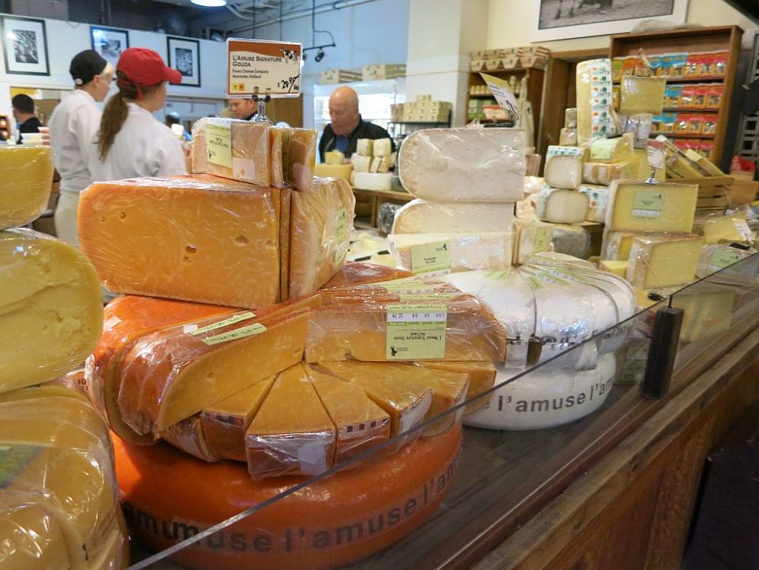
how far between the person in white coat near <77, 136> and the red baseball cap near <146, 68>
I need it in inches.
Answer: 19.8in
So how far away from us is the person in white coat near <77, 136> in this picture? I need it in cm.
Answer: Somewhere near 308.7cm.
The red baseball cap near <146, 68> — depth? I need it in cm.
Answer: Looks like 279.5cm.
